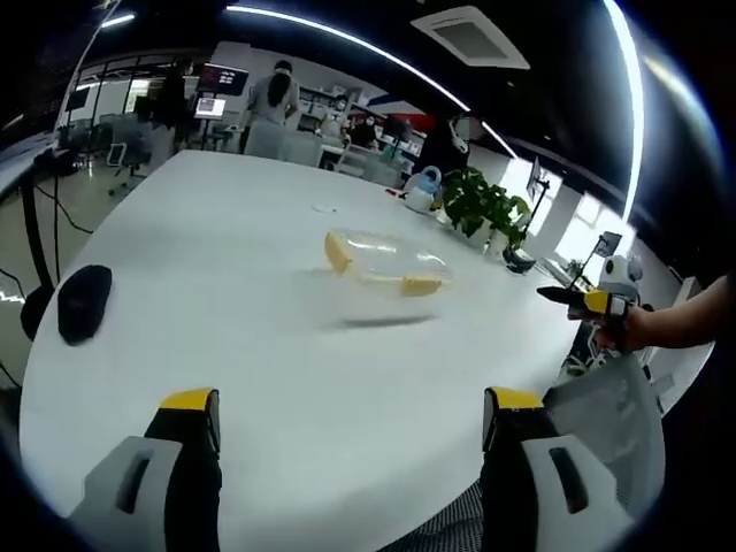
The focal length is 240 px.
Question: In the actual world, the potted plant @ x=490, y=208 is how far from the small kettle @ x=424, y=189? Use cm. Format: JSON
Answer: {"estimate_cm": 31.8}

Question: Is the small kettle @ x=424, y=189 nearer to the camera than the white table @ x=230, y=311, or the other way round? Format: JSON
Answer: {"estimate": "white table"}

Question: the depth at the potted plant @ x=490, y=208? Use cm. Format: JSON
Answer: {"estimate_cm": 77.1}

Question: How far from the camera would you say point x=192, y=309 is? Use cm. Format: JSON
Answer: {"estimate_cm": 19.6}

